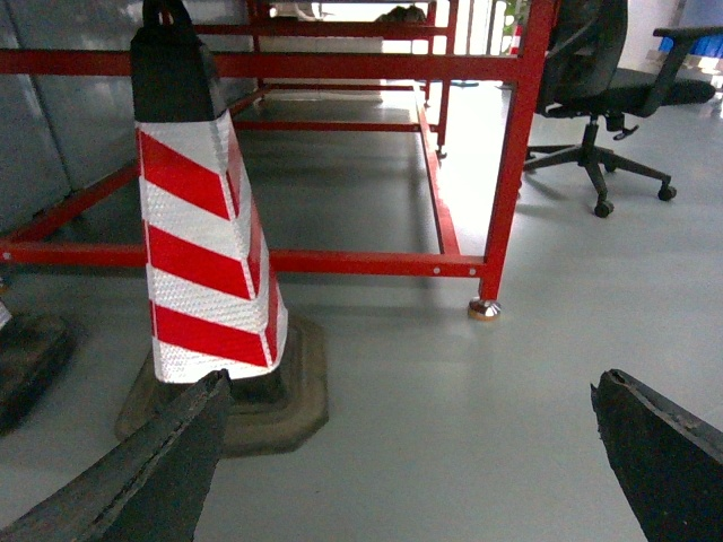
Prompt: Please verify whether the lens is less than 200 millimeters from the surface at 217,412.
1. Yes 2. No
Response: 1. Yes

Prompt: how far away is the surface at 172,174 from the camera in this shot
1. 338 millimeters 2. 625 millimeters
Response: 2. 625 millimeters

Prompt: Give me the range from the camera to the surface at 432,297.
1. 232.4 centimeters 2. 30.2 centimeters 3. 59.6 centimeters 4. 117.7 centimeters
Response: 4. 117.7 centimeters

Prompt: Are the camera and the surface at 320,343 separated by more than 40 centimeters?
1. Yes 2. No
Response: 1. Yes

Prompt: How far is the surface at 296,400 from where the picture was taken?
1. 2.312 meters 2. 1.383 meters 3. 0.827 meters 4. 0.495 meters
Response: 3. 0.827 meters

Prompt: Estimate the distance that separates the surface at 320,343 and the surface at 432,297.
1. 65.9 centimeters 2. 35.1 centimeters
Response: 2. 35.1 centimeters

